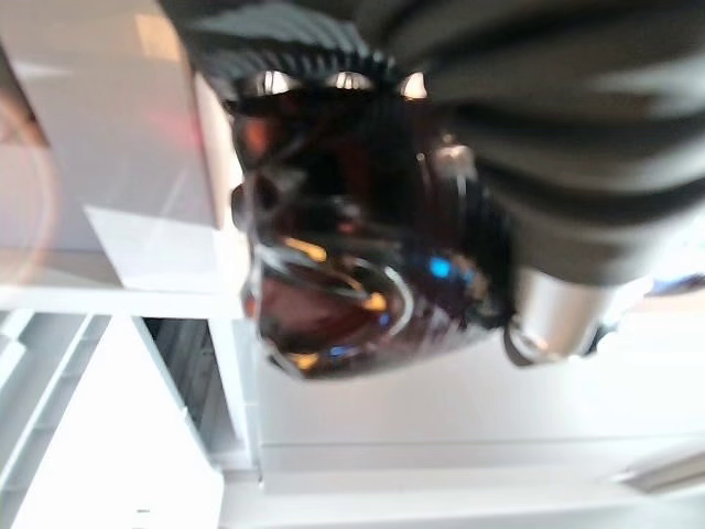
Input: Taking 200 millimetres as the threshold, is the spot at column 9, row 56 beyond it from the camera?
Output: no
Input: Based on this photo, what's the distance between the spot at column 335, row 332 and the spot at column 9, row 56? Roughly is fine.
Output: 114 millimetres
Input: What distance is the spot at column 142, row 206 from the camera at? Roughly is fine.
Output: 123 millimetres
